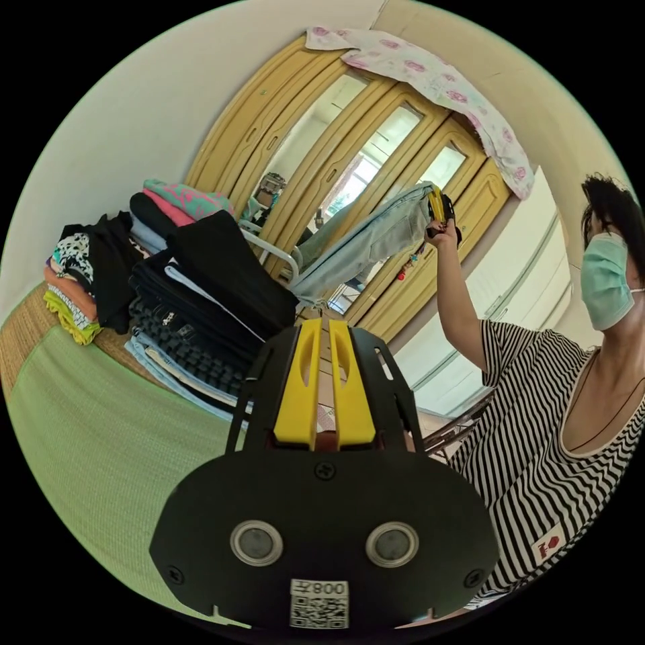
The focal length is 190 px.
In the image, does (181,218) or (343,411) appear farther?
(181,218)

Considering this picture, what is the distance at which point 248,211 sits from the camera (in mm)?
1101

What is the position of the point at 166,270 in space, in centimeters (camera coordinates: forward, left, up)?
(28.0, 31.1, 11.2)

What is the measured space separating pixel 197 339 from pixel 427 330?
152.4 cm

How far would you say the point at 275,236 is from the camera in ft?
3.517

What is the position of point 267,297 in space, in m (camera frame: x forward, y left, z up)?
(0.453, 0.143, 0.074)

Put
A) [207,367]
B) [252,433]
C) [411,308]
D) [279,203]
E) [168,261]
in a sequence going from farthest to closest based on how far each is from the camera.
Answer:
[411,308]
[279,203]
[207,367]
[168,261]
[252,433]

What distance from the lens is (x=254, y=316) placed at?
1.202ft

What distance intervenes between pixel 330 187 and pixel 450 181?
0.801 m

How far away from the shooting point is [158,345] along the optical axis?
1.175 ft

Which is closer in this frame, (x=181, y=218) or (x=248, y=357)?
(x=248, y=357)

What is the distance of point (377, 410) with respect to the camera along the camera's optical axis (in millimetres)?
69

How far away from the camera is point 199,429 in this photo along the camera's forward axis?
404mm

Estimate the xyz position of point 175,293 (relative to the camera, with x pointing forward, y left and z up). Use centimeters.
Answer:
(31.9, 31.4, 7.1)

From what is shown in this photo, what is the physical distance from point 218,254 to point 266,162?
0.893 metres

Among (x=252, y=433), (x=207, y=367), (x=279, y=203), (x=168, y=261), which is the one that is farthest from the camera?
(x=279, y=203)

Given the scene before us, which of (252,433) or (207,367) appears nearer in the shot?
(252,433)

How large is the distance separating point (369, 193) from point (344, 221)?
0.237 m

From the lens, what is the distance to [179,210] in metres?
0.555

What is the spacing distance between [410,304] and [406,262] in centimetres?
35.0

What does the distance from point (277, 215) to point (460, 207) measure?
119.8 cm

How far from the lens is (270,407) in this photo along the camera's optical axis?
70 mm

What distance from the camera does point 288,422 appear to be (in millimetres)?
66
